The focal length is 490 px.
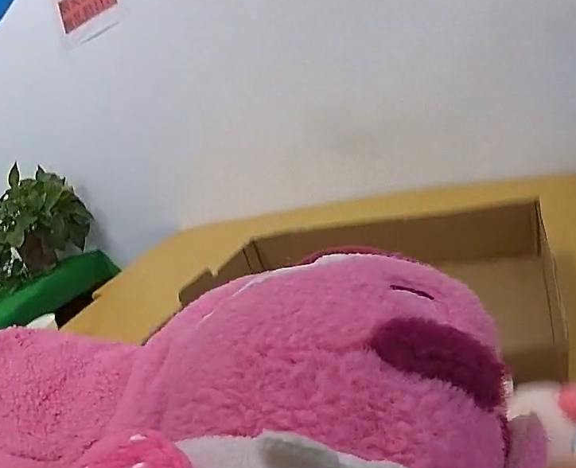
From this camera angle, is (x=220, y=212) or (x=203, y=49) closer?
(x=203, y=49)

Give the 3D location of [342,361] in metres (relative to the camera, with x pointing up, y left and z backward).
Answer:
(-0.023, -0.010, -0.086)

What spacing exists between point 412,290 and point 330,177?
1.085m

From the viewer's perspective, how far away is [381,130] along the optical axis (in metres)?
1.082

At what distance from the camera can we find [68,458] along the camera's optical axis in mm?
135

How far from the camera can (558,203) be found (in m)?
0.791

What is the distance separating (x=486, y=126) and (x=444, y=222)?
457mm

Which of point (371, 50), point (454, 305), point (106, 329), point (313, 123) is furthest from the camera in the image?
point (313, 123)

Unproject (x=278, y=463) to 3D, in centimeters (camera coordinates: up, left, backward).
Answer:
(-3.5, 0.2, -7.0)

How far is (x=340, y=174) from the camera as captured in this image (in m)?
1.162

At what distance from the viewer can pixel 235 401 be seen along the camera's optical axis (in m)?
0.085

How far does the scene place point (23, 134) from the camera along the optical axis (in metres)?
1.506

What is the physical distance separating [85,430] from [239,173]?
1.144m

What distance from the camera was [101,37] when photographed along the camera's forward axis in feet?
4.128

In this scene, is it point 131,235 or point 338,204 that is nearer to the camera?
point 338,204

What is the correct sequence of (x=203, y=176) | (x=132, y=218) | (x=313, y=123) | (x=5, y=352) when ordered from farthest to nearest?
(x=132, y=218) > (x=203, y=176) > (x=313, y=123) > (x=5, y=352)

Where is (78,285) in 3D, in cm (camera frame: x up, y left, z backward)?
(-14.5, 66.5, -144.1)

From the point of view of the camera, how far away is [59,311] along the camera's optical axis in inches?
54.14

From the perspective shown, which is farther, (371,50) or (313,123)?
(313,123)

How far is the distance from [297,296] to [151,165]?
4.372ft

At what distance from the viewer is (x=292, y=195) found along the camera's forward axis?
4.027 ft

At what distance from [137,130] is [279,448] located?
1369 millimetres

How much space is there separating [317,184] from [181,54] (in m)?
0.492
